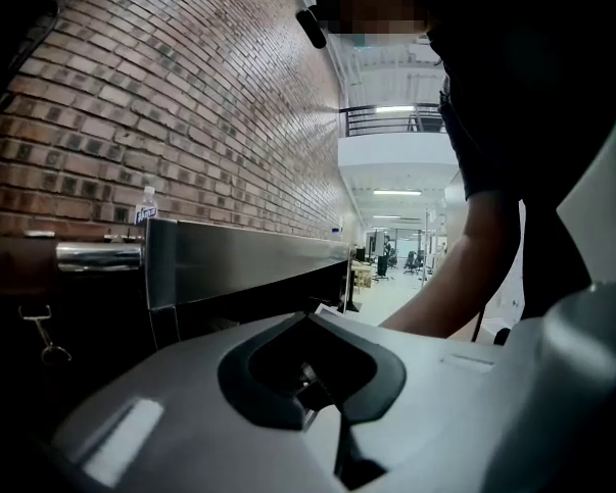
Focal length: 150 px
Taking depth into account, what's the distance between pixel (261, 273) and pixel (375, 269)? Tell me briefly. -> Roughly 5.05 m in a straight line.
How far is pixel (253, 275) from where the picture was taken? Tell me briefly. -> It's about 0.20 m away.
Which has the larger distance to the camera, pixel (363, 312) or pixel (375, 269)? Tell me briefly. -> It's pixel (375, 269).
What's the depth to pixel (261, 273)? Tell me briefly. -> It's about 0.21 m away.
